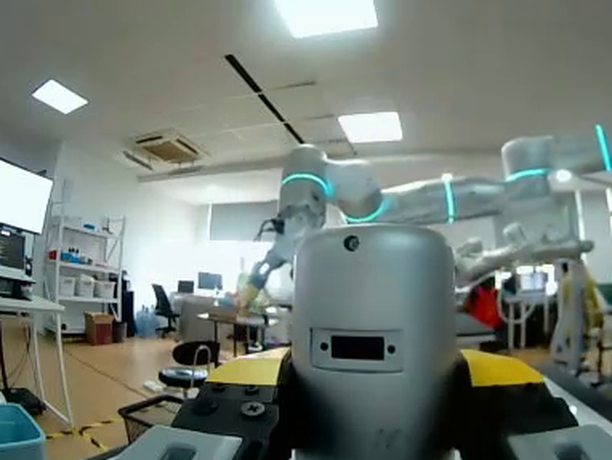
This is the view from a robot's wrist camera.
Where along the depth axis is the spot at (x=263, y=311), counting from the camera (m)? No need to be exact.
2.4 m.
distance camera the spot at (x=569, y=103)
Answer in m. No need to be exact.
Roughly 2.4 m.
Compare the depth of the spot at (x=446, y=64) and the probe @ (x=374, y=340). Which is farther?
Probably the spot at (x=446, y=64).
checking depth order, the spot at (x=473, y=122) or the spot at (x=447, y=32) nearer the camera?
Pretty sure it's the spot at (x=447, y=32).
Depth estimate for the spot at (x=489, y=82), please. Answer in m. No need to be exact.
Maybe 2.4 m.
